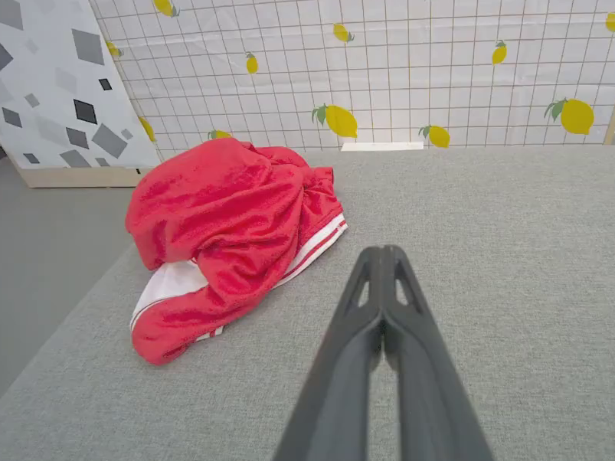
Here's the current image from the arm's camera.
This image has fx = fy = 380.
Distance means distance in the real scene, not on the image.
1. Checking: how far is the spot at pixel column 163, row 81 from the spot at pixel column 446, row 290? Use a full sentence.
A string stretched from the spot at pixel column 163, row 81 to the spot at pixel column 446, row 290 would measure 99.3 centimetres.
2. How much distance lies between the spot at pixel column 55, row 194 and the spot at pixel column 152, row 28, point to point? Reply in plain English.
Straight-line distance, the spot at pixel column 55, row 194 to the spot at pixel column 152, row 28: 73.6 centimetres.
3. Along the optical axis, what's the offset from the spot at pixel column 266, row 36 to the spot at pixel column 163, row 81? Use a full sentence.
The additional distance from the camera to the spot at pixel column 163, row 81, beyond the spot at pixel column 266, row 36, is 13.8 centimetres.
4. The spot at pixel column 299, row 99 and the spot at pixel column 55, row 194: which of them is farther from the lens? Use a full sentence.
When the spot at pixel column 299, row 99 and the spot at pixel column 55, row 194 are compared by camera distance, the farther is the spot at pixel column 55, row 194.
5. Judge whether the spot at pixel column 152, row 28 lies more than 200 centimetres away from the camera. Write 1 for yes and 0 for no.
0
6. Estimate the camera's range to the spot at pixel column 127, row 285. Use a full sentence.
In this image, the depth of the spot at pixel column 127, row 285 is roughly 35.9 centimetres.
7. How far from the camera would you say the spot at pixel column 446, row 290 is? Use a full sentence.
The distance between the camera and the spot at pixel column 446, row 290 comes out to 25.9 centimetres.
